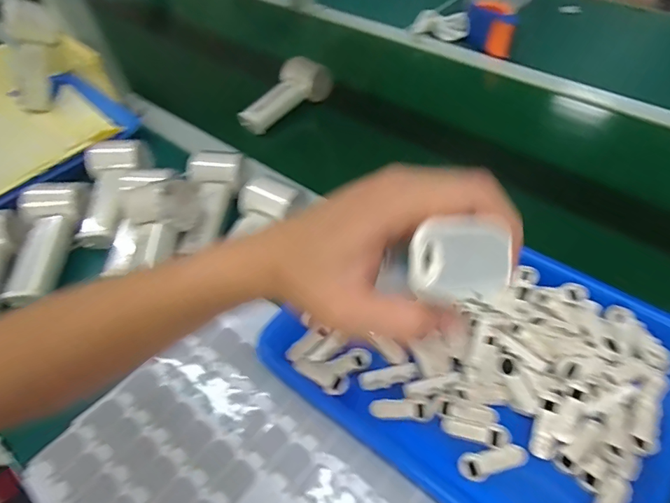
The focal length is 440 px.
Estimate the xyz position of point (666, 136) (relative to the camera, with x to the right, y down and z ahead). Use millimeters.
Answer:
(530, -184, 653)

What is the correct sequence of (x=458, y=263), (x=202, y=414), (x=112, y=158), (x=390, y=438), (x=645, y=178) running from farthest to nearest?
(x=645, y=178) → (x=112, y=158) → (x=202, y=414) → (x=390, y=438) → (x=458, y=263)

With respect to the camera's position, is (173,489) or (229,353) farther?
(229,353)

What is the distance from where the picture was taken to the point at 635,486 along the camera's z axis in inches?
12.12

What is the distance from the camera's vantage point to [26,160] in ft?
2.576

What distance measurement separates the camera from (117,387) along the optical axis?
421 mm

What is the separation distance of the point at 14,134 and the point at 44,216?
1.103ft

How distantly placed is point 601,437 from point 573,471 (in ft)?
0.113

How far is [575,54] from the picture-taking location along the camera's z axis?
0.880 metres

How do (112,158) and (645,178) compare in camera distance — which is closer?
(112,158)

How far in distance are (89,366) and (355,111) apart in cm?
86.9

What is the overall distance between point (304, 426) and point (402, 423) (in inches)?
3.25

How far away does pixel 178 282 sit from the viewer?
0.736 feet

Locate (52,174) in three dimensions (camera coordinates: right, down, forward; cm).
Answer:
(-35.6, -9.8, 58.6)

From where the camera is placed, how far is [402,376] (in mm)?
383

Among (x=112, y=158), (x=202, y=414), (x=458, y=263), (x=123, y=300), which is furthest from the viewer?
(x=112, y=158)

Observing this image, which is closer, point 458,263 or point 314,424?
point 458,263

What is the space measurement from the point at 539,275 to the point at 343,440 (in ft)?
0.791

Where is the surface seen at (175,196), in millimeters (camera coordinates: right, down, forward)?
(-166, -58, 474)

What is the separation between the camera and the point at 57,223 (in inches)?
20.61

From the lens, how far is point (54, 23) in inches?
26.47

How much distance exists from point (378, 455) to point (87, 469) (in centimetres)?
24.0

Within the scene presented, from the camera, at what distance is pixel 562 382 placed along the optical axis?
357 mm
